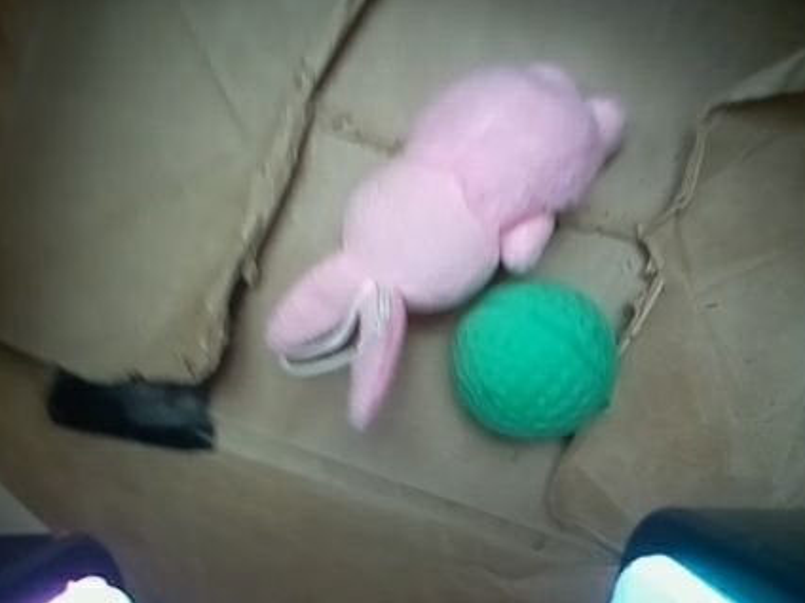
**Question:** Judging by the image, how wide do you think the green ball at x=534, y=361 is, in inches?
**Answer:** 1.5 in or so.

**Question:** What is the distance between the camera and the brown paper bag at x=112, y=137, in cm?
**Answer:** About 17.8 cm from the camera.

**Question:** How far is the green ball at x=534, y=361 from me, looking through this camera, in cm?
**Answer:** The camera is 13.9 cm from the green ball at x=534, y=361.

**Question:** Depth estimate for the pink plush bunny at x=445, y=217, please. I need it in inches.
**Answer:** About 5.4 in from the camera.

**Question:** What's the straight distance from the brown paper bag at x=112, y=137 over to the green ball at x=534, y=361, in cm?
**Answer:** It comes to 13.3 cm.

